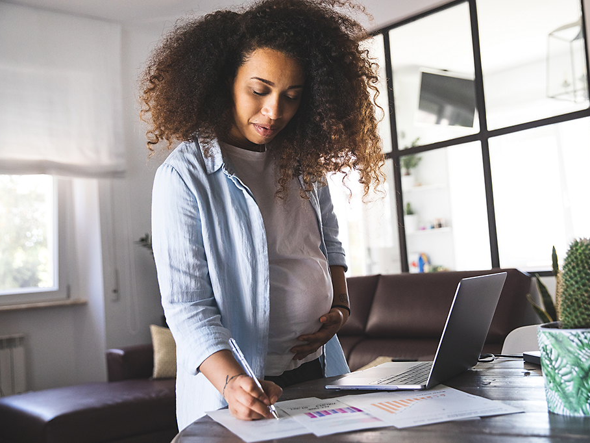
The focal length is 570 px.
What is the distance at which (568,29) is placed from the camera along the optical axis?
364 cm

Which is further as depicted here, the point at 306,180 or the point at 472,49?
the point at 472,49

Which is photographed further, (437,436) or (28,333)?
(28,333)

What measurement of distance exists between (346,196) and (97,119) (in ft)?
11.2

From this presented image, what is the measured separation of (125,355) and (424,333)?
1.91m

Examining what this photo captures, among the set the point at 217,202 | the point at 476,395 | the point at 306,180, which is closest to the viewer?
the point at 476,395

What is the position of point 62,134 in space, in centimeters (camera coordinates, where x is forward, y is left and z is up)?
(425, 172, 65)

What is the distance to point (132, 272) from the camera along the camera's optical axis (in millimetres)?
4593

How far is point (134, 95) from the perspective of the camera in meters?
4.49

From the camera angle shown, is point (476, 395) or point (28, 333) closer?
point (476, 395)

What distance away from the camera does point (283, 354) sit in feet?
3.85

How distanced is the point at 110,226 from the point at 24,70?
4.20ft

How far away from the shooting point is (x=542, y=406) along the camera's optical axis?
2.69 feet

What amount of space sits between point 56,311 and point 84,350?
0.37 m

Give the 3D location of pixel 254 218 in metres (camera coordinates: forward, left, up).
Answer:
(1.15, 0.08, 0.01)

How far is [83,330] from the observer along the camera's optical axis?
444 centimetres

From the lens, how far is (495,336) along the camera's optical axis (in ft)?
10.1

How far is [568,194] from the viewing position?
3664mm

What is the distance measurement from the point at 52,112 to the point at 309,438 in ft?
13.3

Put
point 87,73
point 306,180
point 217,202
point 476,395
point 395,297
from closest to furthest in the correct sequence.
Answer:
point 476,395 < point 217,202 < point 306,180 < point 395,297 < point 87,73

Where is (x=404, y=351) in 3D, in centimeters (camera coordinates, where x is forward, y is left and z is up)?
(322, -62, -74)

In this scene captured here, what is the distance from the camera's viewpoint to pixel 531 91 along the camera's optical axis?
12.7ft

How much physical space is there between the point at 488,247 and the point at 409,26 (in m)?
1.85
